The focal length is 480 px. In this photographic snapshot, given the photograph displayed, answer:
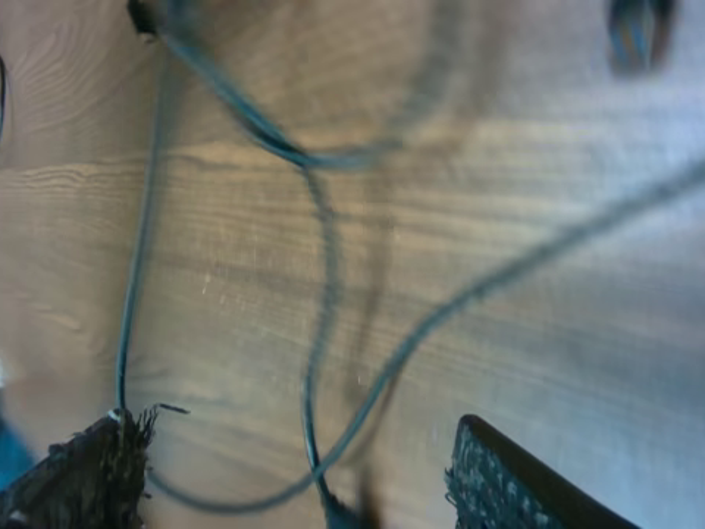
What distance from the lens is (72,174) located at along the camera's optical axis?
0.43m

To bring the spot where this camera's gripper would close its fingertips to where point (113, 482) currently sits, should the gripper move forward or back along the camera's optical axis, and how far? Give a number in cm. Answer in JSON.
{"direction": "back", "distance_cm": 2.2}

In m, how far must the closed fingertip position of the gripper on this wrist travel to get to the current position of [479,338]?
0.11

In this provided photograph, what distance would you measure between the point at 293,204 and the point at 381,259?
5.9 cm

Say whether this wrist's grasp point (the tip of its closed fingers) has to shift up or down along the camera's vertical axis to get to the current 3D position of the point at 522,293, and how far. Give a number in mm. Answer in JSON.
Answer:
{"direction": "up", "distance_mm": 24}

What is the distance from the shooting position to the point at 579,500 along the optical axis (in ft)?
0.21

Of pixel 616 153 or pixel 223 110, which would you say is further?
pixel 223 110

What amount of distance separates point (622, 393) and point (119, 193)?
356 millimetres

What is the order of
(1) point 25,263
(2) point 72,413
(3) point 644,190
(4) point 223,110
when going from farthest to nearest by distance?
(1) point 25,263 → (2) point 72,413 → (4) point 223,110 → (3) point 644,190

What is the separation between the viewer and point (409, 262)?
0.20 metres

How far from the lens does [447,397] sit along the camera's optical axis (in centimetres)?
20.0

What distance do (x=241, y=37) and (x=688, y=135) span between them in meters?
0.20

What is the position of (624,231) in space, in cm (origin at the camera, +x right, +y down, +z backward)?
(8.1, -1.0, -15.2)

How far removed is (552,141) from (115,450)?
152mm

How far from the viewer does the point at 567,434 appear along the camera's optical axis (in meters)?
0.17

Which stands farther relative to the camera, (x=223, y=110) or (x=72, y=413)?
(x=72, y=413)

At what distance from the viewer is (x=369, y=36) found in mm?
198

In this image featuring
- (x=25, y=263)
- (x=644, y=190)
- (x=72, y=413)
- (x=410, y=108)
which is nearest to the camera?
(x=644, y=190)

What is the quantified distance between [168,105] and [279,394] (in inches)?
7.86

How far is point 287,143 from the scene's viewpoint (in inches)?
9.37

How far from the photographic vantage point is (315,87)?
0.724 ft

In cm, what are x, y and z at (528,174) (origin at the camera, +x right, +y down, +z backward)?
(5.9, -3.1, -16.7)

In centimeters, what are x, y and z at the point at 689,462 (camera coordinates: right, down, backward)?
(9.9, 5.8, -15.0)

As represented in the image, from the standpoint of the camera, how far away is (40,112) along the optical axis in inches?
18.31

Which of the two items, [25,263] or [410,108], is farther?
[25,263]

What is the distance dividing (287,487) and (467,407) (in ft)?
0.46

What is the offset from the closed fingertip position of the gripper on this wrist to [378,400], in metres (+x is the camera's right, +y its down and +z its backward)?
(0.021, 0.028, -0.129)
